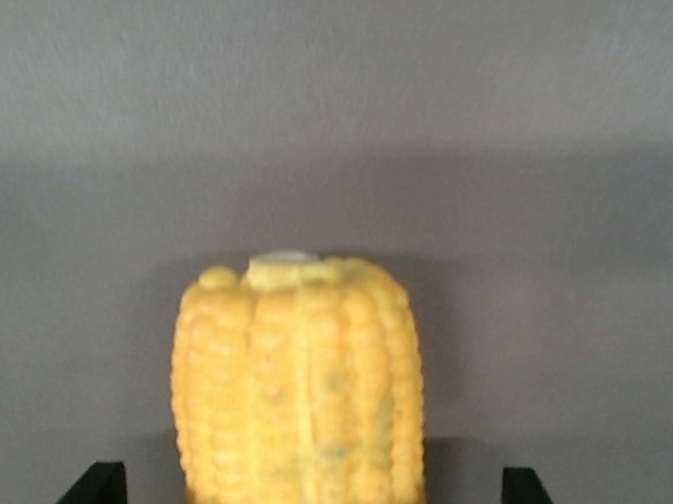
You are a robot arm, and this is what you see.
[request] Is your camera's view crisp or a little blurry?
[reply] A little blurry
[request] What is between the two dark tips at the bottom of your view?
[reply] A piece of corn
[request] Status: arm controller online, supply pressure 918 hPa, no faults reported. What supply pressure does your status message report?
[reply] The supply pressure is 918 hPa.
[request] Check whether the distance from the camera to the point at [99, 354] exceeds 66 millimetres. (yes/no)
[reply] yes
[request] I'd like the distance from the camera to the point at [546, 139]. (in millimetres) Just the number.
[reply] 146
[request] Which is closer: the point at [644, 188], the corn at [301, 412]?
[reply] corn at [301, 412]
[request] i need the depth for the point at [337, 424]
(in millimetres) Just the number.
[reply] 114
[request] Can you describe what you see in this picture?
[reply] A yellow piece of corn on the cob sits in front of a plain grey surface, with two dark gripper tips at the bottom corners.
